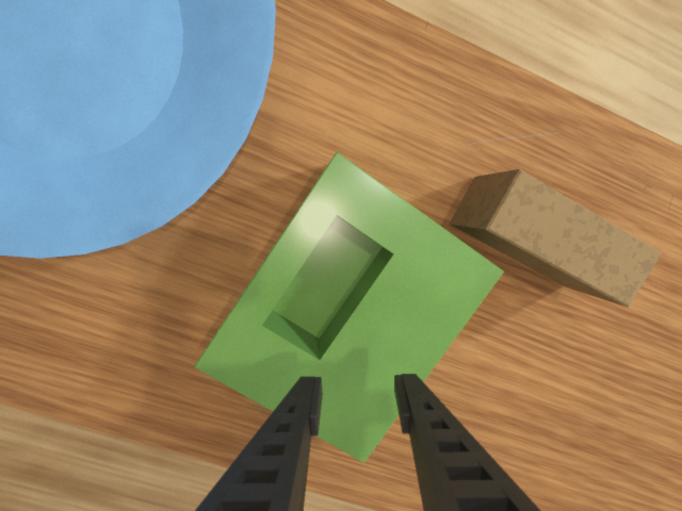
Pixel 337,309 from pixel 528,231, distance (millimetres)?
86 millimetres
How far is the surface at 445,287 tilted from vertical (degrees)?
90°
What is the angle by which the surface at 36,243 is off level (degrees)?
29°
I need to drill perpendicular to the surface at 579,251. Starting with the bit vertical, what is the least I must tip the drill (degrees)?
0°
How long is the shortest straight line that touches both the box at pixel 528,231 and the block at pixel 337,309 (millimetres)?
8 millimetres
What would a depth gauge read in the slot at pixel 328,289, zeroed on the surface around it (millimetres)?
23 millimetres
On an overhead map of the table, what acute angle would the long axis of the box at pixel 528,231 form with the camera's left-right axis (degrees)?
27°
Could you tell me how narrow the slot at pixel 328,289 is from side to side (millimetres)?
27 millimetres
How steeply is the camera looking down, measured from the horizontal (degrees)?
80°
